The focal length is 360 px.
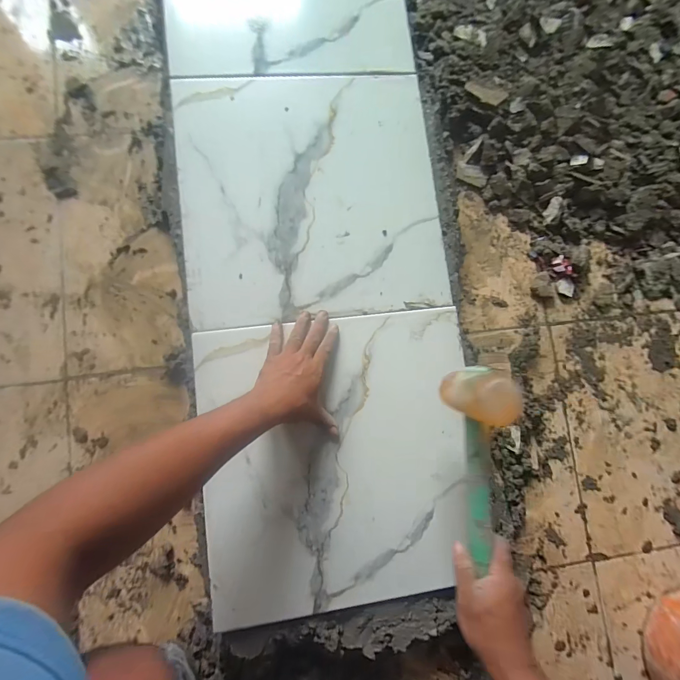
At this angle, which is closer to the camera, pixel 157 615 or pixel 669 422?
pixel 157 615

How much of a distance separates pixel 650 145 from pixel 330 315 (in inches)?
27.53

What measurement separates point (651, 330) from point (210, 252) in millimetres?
785

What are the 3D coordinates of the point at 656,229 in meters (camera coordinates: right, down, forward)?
(0.604, -0.211, 0.678)

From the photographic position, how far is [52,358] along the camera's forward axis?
54.7cm

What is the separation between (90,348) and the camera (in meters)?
0.553

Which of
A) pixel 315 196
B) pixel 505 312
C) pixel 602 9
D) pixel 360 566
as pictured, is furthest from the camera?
pixel 602 9

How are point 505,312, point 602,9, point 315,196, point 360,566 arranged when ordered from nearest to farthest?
point 360,566
point 315,196
point 505,312
point 602,9

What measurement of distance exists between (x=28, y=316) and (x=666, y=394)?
1.083 m

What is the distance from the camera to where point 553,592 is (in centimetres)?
58.2

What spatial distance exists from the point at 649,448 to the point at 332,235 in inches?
26.04

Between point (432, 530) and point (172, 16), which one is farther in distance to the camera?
point (172, 16)

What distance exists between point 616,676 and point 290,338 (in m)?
0.760

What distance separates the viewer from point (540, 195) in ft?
2.162

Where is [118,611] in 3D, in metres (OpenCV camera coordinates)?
(-0.323, 0.397, 0.520)

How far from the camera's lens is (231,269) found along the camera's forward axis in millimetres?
526

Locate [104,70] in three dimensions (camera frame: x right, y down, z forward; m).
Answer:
(-0.407, -0.465, 0.615)

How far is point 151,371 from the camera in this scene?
559mm

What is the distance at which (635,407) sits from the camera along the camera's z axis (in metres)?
0.636

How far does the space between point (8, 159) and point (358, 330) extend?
62.7 cm

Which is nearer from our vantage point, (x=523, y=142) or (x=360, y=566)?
(x=360, y=566)

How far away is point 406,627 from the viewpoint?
49.6 cm

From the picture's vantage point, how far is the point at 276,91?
0.564 metres
